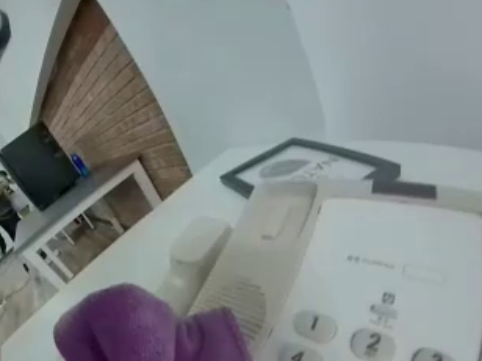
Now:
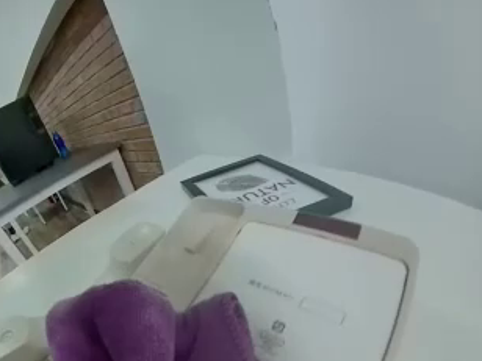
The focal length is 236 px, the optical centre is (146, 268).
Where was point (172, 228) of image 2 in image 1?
[242, 218]
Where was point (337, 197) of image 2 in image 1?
[385, 167]
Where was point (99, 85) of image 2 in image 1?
[110, 98]
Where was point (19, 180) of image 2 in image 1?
[45, 204]
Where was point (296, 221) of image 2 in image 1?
[374, 190]
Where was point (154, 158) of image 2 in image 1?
[177, 162]
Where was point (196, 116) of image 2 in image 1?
[219, 110]
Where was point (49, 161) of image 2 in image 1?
[71, 182]
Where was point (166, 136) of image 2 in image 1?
[190, 136]
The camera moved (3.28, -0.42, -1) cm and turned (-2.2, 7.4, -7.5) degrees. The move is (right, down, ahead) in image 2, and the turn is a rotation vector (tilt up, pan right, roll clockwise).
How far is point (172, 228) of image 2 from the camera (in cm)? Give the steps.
Same point in image 1: (242, 218)
Lens distortion: small
Without the rotation = (242, 218) rotated by (2.2, -7.4, 7.5) degrees = (215, 221)
Shift in x = 215 - 172 = 43 px
Pixels from centre = 215 - 146 = 69 px
Depth = (focal length * move right - pixels from centre * move ahead) / shift = (236 * 3.28 - 69 * (-1)) / 43 = (774.08 - (-69)) / 43 = 843.08 / 43 = 19.6 cm
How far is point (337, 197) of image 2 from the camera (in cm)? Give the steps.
Same point in image 1: (385, 167)
Lens distortion: too large to triangulate
Estimated depth ≈ 21.8 cm
